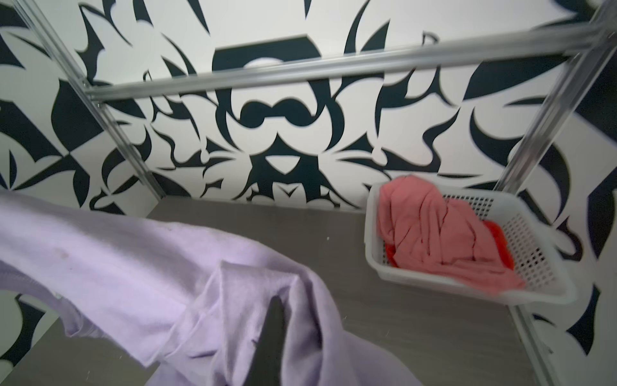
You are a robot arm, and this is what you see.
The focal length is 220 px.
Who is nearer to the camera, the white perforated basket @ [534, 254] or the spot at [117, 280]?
The spot at [117, 280].
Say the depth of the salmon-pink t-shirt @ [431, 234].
About 489 mm.
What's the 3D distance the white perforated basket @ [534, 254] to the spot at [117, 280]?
About 675 mm.
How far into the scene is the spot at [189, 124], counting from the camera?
About 681 mm.
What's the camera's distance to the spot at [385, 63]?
About 430 mm.
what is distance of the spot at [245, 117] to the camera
About 617 mm.
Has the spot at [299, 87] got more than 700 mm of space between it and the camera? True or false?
False.
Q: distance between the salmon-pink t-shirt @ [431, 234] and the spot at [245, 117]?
About 552 mm.
